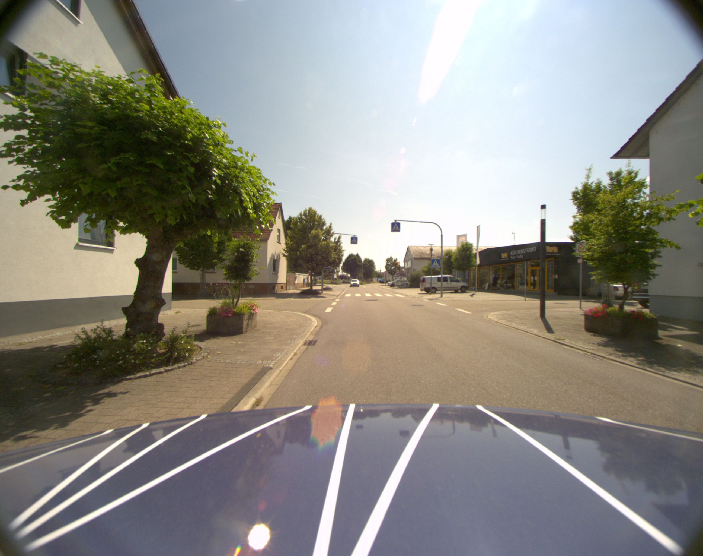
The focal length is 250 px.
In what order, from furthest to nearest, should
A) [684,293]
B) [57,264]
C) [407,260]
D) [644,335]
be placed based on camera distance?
[407,260], [684,293], [644,335], [57,264]

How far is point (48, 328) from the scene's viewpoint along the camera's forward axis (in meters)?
5.77

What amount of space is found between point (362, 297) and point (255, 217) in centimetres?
1807

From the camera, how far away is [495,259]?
2660 cm

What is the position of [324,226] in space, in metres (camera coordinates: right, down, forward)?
(-2.71, -5.18, 23.58)

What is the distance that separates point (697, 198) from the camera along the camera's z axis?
793 centimetres

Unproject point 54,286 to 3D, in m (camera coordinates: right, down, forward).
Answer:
(-7.12, 0.12, 5.90)

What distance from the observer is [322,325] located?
8.90 m

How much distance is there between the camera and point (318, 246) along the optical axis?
21.4 m

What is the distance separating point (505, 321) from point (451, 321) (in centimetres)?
217

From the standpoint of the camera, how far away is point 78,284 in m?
6.41

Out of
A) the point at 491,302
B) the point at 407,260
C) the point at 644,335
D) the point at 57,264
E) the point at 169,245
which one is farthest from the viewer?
the point at 407,260

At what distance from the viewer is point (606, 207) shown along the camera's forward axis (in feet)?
22.6

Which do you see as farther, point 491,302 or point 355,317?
point 491,302

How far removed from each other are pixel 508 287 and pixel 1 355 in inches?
1295

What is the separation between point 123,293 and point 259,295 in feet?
41.5

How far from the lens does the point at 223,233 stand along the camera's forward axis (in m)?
5.23

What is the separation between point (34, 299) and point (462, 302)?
19.6 m

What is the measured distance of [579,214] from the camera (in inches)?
450

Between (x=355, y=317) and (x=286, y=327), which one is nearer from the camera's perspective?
(x=286, y=327)

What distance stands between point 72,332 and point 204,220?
193 inches

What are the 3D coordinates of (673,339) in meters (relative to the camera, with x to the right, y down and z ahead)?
(8.72, 1.59, 6.72)

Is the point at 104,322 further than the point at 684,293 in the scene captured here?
No
